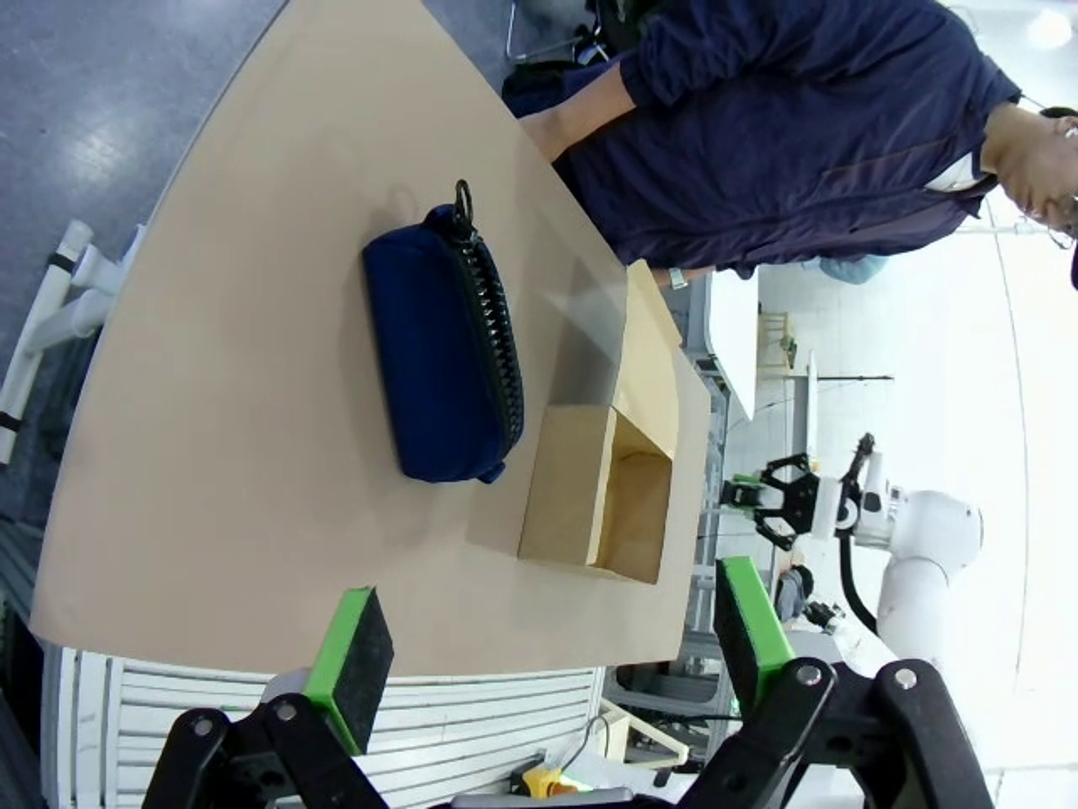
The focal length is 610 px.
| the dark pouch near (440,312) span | 202 mm |
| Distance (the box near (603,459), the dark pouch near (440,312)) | 283 mm |
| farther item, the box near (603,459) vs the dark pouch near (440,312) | the box |
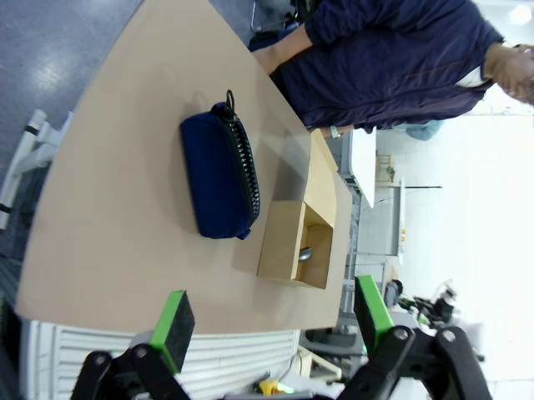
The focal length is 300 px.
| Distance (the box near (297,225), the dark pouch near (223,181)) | 254 mm |
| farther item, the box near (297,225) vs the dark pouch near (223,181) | the box |
